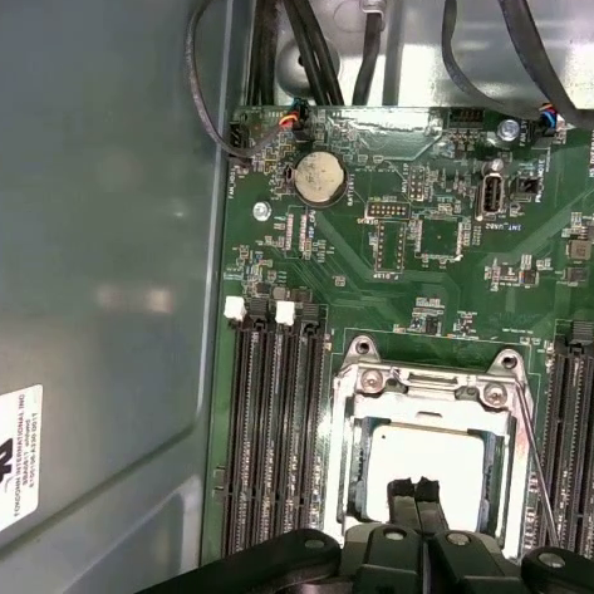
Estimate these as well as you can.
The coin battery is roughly 2.1 centimeters across.
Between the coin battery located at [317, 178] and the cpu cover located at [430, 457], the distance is 11.5 centimeters.
